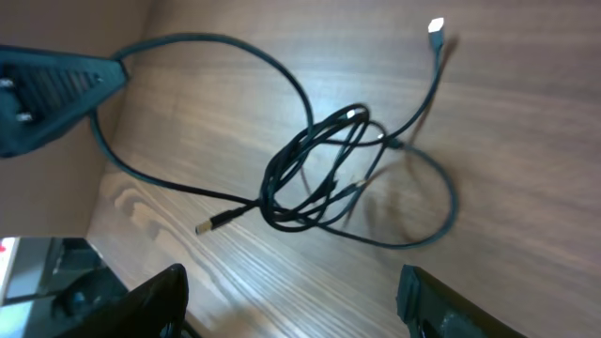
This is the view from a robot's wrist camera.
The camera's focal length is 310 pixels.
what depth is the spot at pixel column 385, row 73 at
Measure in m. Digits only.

0.408

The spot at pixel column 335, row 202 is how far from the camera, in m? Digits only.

0.423

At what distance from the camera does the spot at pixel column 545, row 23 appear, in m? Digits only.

0.315

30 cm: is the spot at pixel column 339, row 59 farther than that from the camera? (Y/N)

Y.

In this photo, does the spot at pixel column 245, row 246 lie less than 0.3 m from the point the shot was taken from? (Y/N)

N.

